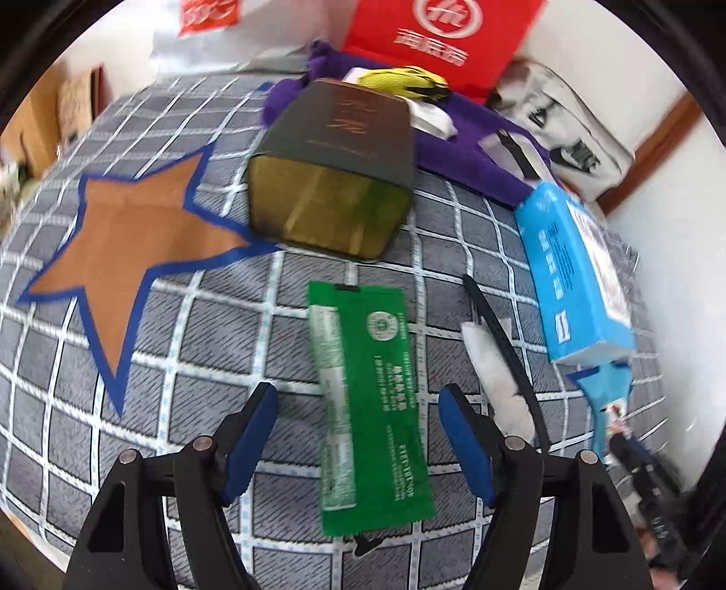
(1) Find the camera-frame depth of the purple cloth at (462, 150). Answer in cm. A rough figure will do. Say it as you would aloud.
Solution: twenty centimetres
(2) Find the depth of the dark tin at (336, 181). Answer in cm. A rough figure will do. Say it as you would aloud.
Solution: eleven centimetres
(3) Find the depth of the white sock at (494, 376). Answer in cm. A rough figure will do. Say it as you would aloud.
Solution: fifteen centimetres
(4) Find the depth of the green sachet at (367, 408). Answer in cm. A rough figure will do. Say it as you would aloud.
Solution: thirteen centimetres
